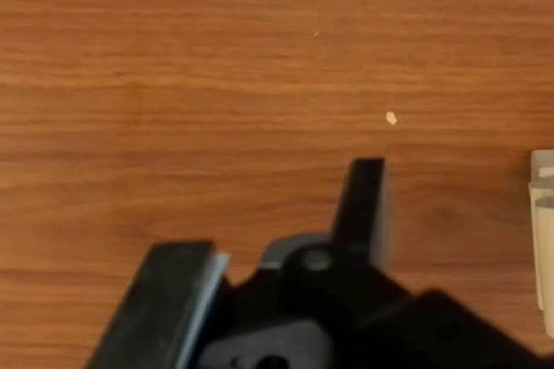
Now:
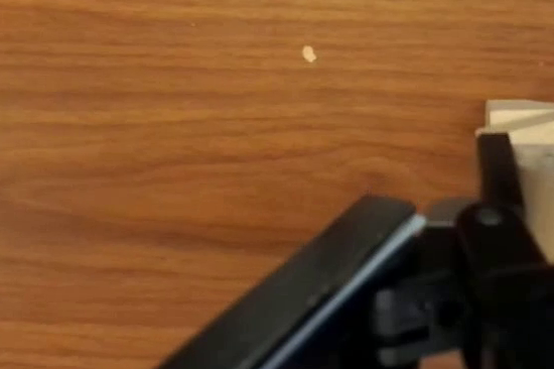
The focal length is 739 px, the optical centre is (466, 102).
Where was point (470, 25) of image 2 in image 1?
[518, 93]
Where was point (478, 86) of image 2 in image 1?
[525, 140]
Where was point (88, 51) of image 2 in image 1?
[216, 119]
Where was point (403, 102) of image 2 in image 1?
[465, 153]
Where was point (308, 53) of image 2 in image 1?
[390, 118]
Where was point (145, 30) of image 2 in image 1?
[261, 102]
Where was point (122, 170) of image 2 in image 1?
[245, 210]
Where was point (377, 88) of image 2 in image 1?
[445, 143]
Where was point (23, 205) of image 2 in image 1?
[168, 238]
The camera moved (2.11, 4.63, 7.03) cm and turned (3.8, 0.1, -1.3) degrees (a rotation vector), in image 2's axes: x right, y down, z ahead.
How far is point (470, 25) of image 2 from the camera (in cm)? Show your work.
Match in image 1: (518, 93)
Lens distortion: small
Corrected for the turn = (518, 93) rotated by (-3.8, -0.1, 1.3) degrees = (516, 143)
Disparity in y = 143 − 25 = 118 px
Pixels from centre = 143 − 102 = 41 px
Depth = (focal length × move down − pixels from centre × move ahead) / disparity = (739 × 4.63 − 41 × 7.03) / 118 = (3421.57 − 288.23) / 118 = 3133.34 / 118 = 26.6 cm
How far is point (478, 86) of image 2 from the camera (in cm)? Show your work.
Match in image 1: (525, 140)
Lens distortion: small
Corrected for the turn = (525, 140) rotated by (-3.8, -0.1, 1.3) degrees = (523, 191)
Disparity in y = 191 − 86 = 105 px
Pixels from centre = 191 − 102 = 89 px
Depth = (focal length × move down − pixels from centre × move ahead) / disparity = (739 × 4.63 − 89 × 7.03) / 105 = (3421.57 − 625.67) / 105 = 2795.9 / 105 = 26.6 cm
